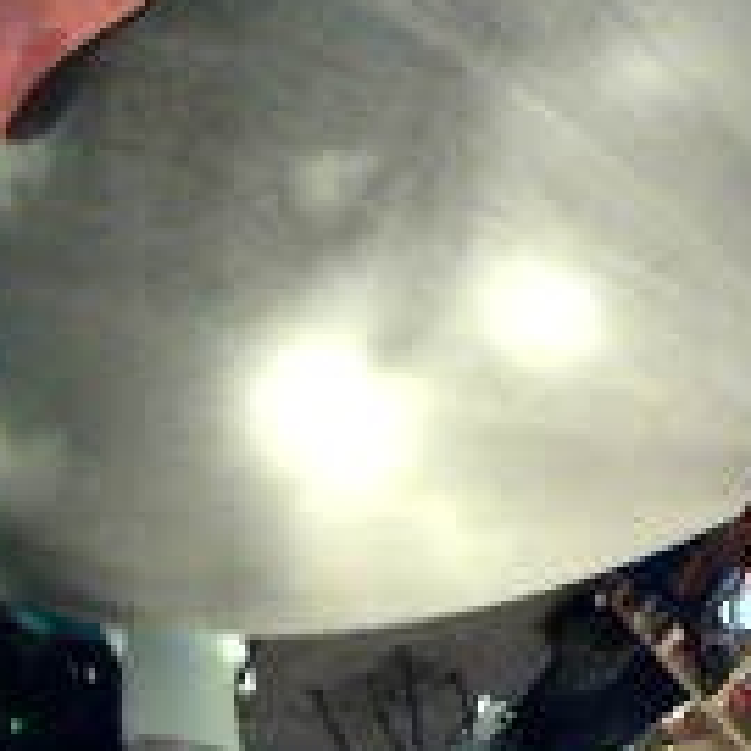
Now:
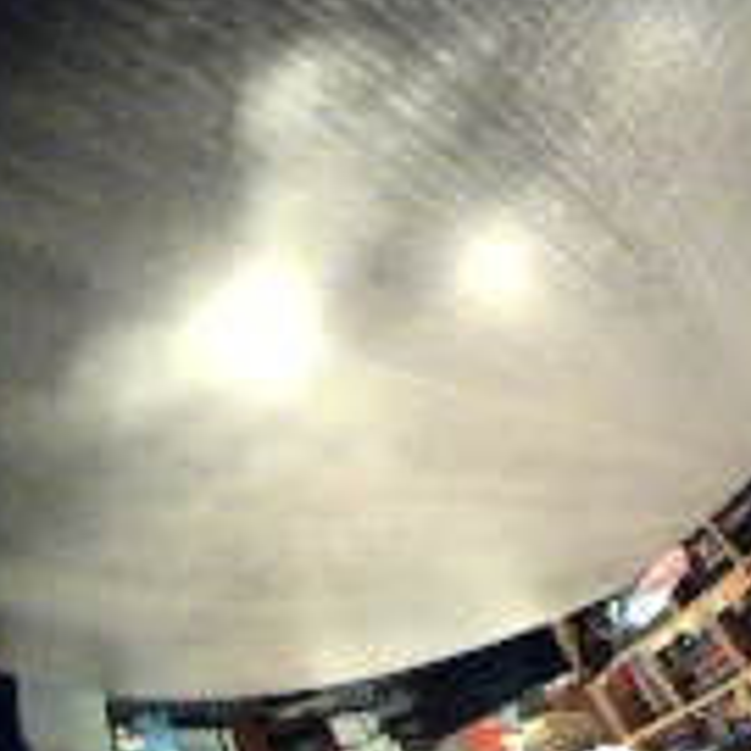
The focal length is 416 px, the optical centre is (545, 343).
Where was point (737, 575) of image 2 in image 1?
out of view
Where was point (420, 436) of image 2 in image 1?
[605, 206]
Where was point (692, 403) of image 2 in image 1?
out of view
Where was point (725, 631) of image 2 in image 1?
out of view
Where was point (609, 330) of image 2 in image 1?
[692, 149]
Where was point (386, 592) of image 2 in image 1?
[572, 403]
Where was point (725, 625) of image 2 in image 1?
out of view
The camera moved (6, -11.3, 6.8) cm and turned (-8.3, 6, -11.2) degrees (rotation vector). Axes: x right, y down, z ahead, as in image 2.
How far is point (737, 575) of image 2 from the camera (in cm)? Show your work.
Same point in image 1: out of view, so can't triangulate
Depth: about 155.4 cm
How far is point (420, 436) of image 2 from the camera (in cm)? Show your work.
Same point in image 1: (605, 206)
Lens distortion: small
With the camera's turn undone = (605, 206) rotated by (8.3, -6, 11.2) degrees = (596, 149)
Disparity in y = 149 - 436 = -287 px
Pixels from centre = 149 - 343 = -194 px
Depth = (focal length * move down - pixels from centre * move ahead) / disparity = (416 * (-11.3) - (-194) * 6.8) / (-287) = (-4700.8 - (-1319.2)) / (-287) = -3381.6 / (-287) = 11.8 cm
